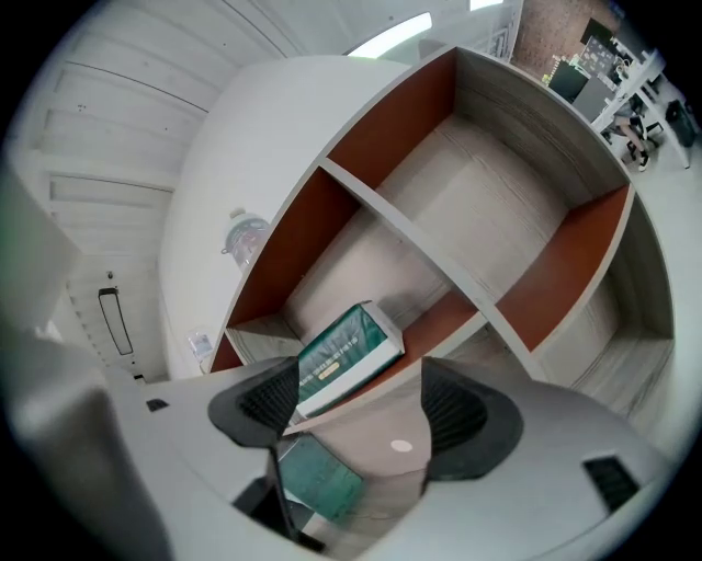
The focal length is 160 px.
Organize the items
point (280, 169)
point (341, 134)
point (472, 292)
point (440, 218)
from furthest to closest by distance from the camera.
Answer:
point (280, 169) → point (440, 218) → point (341, 134) → point (472, 292)

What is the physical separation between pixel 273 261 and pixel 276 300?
0.408 ft

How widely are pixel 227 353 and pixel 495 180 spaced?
63.2 cm

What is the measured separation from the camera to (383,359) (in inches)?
5.98

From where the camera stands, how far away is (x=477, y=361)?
21.3 cm

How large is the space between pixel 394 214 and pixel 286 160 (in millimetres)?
363

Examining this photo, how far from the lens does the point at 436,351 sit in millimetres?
121

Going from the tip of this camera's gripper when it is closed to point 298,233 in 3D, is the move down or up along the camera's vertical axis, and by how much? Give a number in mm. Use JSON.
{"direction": "up", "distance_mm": 115}

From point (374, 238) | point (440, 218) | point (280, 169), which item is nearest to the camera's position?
point (440, 218)

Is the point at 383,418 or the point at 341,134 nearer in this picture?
the point at 341,134

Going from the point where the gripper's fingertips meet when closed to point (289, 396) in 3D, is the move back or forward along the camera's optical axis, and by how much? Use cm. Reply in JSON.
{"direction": "back", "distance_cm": 3.1}

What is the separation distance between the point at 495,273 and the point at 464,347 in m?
0.123

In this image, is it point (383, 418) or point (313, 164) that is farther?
point (383, 418)

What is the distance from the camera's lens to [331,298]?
303 mm

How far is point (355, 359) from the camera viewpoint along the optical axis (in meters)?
0.159

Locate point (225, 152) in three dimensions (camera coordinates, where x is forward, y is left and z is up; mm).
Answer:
(453, 503, 496)

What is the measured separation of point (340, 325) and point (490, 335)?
229mm

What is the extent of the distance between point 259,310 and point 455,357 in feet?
1.170

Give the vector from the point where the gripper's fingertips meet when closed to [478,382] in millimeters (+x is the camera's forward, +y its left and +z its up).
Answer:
(-61, -52, 15)

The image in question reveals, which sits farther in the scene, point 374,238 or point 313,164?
point 374,238

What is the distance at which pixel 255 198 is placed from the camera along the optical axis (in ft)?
1.232

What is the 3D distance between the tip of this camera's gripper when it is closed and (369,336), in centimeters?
5.6

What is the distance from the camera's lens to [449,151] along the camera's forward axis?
0.667ft

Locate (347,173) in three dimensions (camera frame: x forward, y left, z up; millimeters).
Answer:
(137, 6, 98)

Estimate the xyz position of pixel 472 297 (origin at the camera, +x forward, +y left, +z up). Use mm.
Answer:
(108, -88, -14)

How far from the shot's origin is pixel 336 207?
0.740ft

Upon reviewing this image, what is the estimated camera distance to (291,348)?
0.311 metres
